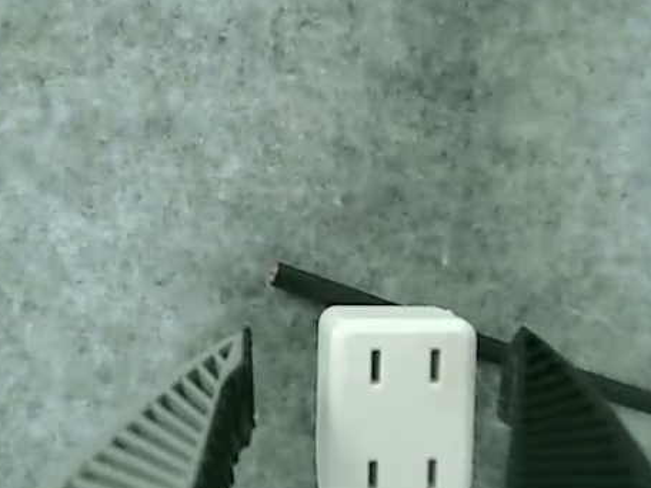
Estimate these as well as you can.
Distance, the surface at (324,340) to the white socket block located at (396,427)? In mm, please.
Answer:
22 mm
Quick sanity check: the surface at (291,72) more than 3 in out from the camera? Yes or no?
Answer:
yes
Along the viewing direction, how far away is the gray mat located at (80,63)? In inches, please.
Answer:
5.5 in
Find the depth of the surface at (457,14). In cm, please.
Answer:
15.4 cm
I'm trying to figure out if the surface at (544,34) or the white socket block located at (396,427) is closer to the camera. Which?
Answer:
the white socket block located at (396,427)
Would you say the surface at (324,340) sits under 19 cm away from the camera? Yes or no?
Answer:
yes
